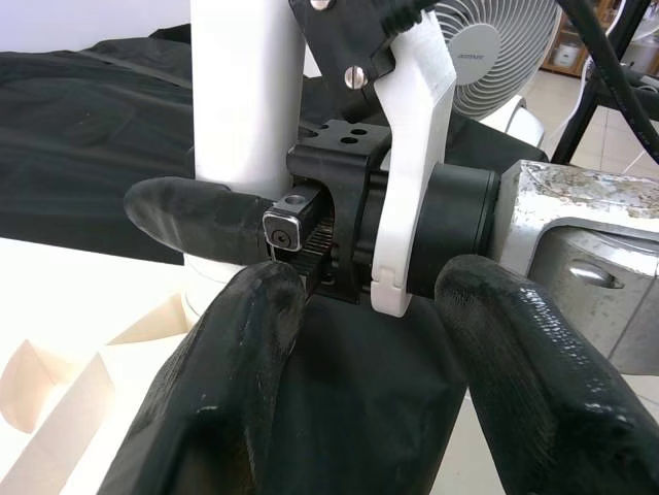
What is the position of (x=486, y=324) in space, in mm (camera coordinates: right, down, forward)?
(28, 15, 77)

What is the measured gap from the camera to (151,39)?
65.8 cm

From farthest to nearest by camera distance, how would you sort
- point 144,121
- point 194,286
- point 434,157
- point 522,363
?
point 144,121 > point 194,286 > point 434,157 > point 522,363

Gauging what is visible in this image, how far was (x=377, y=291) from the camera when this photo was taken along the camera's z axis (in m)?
0.14

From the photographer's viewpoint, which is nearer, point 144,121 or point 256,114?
point 256,114

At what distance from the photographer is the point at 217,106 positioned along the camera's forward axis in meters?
0.14

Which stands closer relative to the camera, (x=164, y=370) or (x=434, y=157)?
(x=164, y=370)

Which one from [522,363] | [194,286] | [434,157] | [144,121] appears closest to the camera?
[522,363]

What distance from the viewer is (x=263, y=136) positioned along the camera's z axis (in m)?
0.15

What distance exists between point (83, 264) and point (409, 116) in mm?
192

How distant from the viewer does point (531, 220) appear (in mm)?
113

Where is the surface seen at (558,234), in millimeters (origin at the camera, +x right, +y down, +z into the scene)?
(60, -2, 112)

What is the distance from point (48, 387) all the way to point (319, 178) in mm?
166

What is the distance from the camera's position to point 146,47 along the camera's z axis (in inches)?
25.11

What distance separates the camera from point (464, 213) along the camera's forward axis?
0.12 meters

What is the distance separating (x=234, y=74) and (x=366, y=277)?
80 mm

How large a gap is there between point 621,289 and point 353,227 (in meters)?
0.07

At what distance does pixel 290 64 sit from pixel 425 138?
0.05 metres

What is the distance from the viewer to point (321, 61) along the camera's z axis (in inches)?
4.47

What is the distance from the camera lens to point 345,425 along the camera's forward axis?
0.682ft

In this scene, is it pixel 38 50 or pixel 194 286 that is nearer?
pixel 194 286

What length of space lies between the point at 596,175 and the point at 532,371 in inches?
3.34

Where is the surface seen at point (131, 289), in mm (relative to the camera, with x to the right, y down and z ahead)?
(-104, 24, 209)
